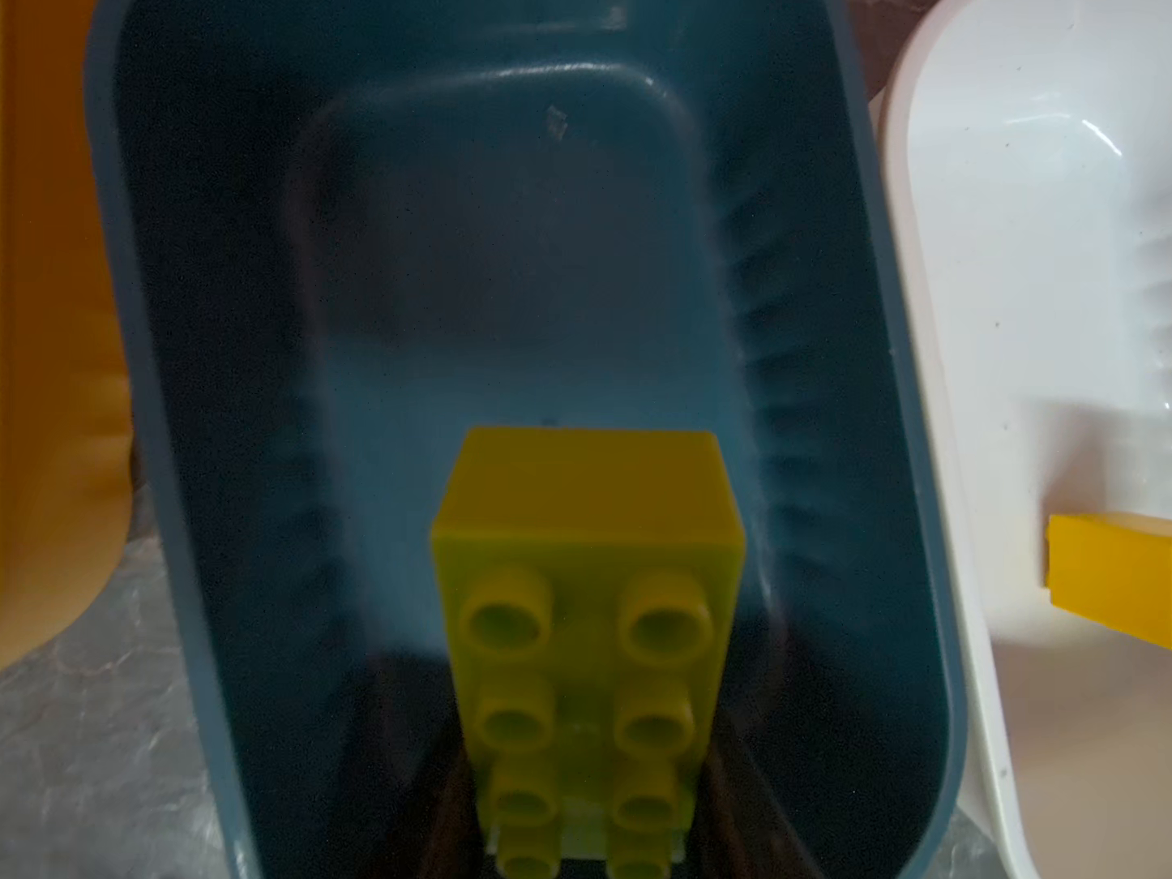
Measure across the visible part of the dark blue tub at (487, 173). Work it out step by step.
Real size ≈ 16.5 cm
Edges: (148, 467), (908, 344)
Size in pixels = √((908 - 148)² + (467 - 344)²) = 770 px
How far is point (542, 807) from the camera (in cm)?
7.2
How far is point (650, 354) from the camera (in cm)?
18.4
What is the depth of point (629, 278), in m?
0.184
